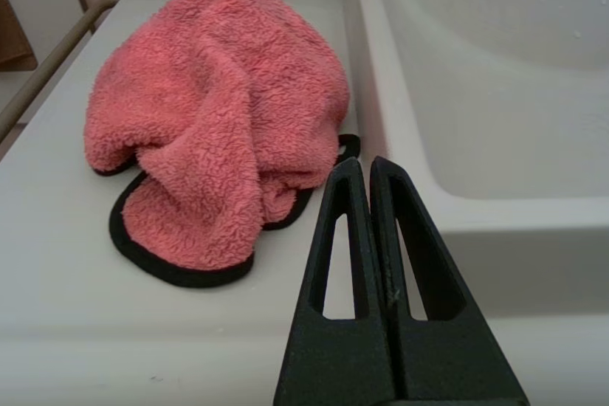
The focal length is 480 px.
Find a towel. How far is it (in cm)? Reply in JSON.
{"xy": [219, 97], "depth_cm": 21.1}
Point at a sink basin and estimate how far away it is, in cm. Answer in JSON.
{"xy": [520, 21], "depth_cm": 45.3}
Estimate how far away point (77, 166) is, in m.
0.28
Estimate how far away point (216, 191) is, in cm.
20.7
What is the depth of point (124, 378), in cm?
18.0
